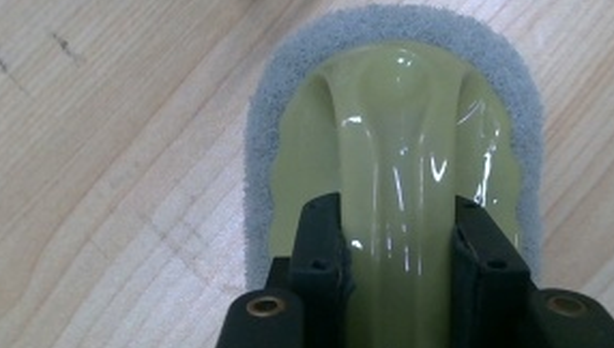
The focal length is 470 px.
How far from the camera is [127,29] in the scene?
17.3 centimetres

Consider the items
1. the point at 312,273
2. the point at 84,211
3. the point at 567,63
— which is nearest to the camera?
the point at 312,273

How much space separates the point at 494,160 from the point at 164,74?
117 millimetres

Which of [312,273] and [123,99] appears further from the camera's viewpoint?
[123,99]

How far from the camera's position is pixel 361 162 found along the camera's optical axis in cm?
8.6

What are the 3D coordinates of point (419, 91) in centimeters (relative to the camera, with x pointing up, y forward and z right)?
(1.5, 8.7, 2.1)

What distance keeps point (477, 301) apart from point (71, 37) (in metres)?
0.167

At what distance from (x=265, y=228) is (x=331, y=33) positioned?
66 mm

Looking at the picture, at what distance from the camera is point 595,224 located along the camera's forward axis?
0.464ft

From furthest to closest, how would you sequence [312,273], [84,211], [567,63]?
[84,211] > [567,63] > [312,273]

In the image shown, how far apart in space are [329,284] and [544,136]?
0.353 ft

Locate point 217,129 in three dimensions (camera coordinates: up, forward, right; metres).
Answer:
(0.015, 0.165, -0.030)

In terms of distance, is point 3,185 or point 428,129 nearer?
point 428,129

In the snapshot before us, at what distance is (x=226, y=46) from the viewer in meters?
0.167

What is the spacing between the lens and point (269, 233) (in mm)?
143

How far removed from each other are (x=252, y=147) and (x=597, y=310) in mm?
113

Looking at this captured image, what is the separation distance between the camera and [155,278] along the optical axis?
163mm

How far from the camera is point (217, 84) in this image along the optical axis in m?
0.166

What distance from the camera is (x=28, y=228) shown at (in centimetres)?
17.1

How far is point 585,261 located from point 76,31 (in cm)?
19.1

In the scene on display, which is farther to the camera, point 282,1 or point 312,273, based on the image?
point 282,1

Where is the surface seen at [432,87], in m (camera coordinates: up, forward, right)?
(0.016, 0.087, 0.024)

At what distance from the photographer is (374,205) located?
85 mm
